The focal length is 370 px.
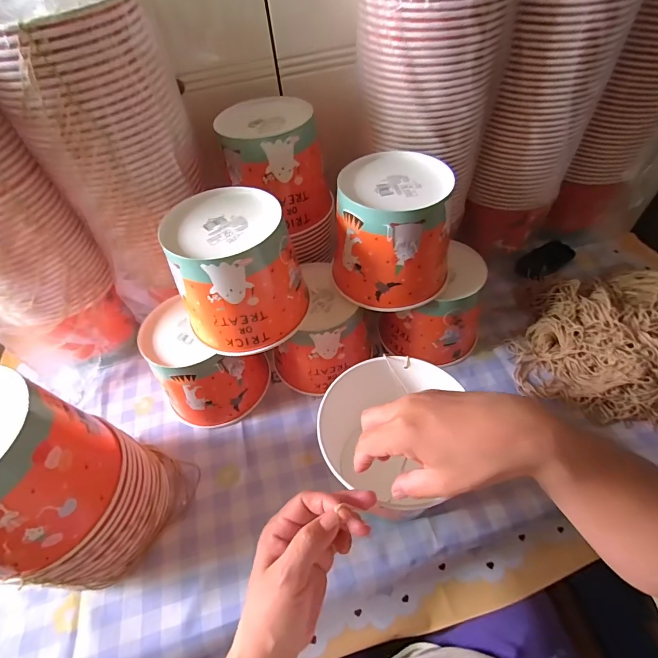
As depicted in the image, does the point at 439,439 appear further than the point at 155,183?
No

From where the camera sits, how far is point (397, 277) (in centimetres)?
43.7

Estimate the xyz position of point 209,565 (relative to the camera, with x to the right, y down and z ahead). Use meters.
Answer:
(-0.139, 0.275, 0.426)

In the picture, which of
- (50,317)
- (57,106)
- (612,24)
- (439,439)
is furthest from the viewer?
(50,317)

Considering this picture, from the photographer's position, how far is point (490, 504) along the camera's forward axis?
0.443 meters

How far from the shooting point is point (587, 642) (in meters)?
0.607

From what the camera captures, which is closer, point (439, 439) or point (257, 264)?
point (439, 439)

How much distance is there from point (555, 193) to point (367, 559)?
58.8cm

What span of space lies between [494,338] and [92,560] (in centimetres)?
60.6

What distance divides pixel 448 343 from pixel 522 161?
287 mm

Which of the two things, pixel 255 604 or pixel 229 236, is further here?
pixel 229 236

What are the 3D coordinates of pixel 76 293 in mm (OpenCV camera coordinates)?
(-349, -48, 505)

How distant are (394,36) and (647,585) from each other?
541 millimetres

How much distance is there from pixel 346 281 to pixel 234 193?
6.80 inches

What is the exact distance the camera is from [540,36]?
0.427 meters

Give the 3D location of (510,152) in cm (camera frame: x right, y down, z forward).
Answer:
(26.6, -25.8, 53.5)

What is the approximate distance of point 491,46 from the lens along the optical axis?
40.7 cm

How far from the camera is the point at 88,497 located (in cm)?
35.1

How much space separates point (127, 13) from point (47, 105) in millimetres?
114

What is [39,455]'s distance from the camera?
11.74 inches

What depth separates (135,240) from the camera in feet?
1.512

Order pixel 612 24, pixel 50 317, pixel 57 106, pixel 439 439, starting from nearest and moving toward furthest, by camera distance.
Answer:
pixel 439 439
pixel 57 106
pixel 612 24
pixel 50 317

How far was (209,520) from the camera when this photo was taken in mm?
458
